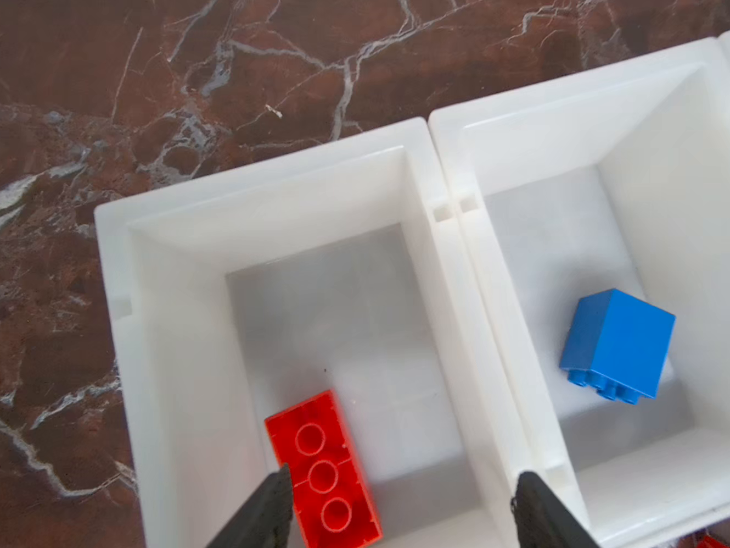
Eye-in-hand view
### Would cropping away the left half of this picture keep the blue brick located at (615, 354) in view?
yes

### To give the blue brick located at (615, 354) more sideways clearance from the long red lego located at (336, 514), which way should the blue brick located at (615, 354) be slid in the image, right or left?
right

